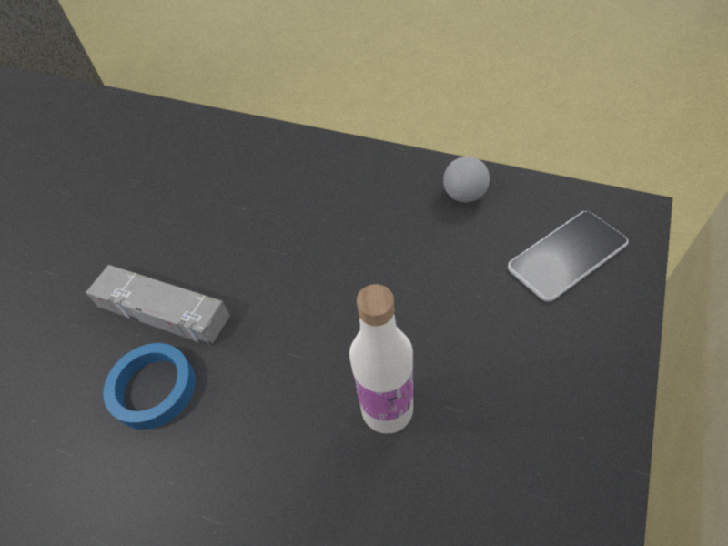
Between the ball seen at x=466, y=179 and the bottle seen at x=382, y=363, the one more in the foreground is the bottle.
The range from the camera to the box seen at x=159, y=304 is 673mm.
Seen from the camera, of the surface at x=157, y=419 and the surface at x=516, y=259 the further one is the surface at x=516, y=259.
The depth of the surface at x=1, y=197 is 877mm.
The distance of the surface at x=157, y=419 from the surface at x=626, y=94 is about 1950mm.
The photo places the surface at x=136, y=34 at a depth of 2441mm.
